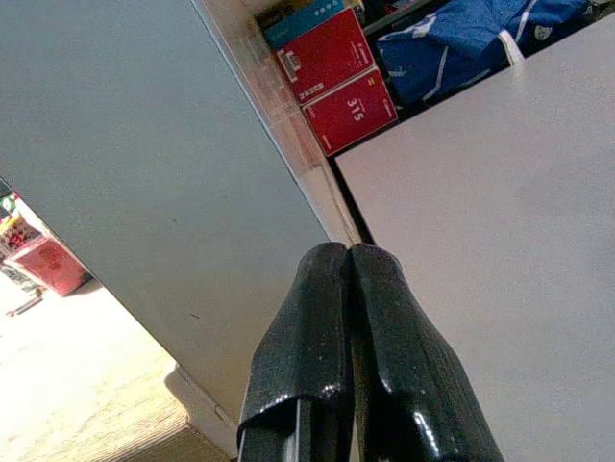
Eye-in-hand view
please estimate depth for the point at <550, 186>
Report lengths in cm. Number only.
35.0
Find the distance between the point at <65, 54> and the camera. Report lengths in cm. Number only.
10.9
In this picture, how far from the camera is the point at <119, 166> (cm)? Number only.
12.4
